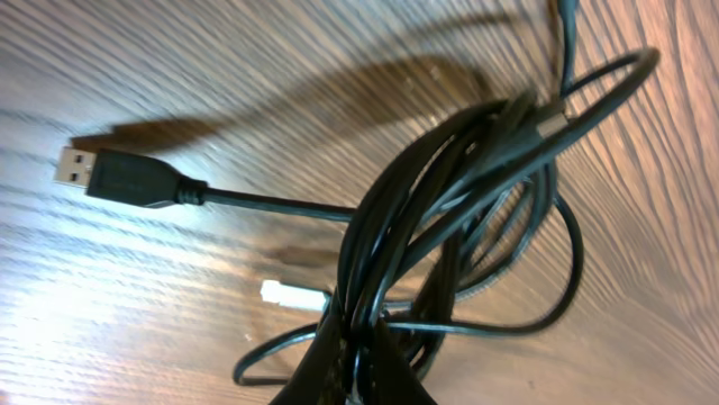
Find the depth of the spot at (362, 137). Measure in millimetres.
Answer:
I'd say 144 mm.
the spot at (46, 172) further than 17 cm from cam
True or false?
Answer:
False
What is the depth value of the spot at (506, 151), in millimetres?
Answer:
About 96 mm.
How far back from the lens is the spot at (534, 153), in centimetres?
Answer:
Approximately 9.7 cm.
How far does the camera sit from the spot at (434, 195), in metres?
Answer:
0.091 m or so.
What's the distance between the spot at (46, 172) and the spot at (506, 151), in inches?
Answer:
The distance is about 5.8 in.
